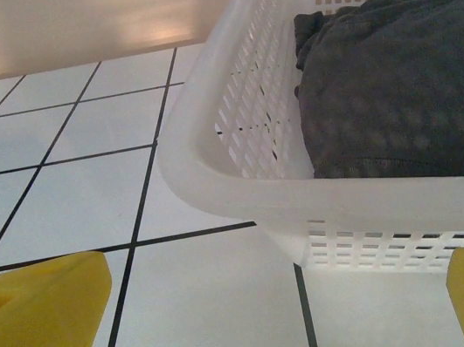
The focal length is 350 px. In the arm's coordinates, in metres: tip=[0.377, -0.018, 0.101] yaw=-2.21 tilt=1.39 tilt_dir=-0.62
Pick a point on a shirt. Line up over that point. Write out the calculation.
Shirt: at (428, 77)
Where the gripper would land: below the picture
Gap right in the picture ≈ 0.088 m
Gap up in the picture ≈ 0.129 m
Picture right, in the arm's axes = (cos(yaw), sin(yaw)) = (cos(-2.21), sin(-2.21)) = (-0.597, -0.803)
Picture up, in the arm's axes = (-sin(yaw), cos(yaw)) = (0.803, -0.597)
Move = gap right × picture right + gap up × picture up = 0.088 × (-0.597, -0.803) + 0.129 × (0.803, -0.597) = (0.051, -0.148) m
New position = tip + move = (0.377, -0.018) + (0.051, -0.148) = (0.428, -0.166) m
Distance to move = √(0.051² + (-0.148)²) = 0.157 m
Lined up before moving (within 0.02 m)? 0.157 ≥ 0.02, so no
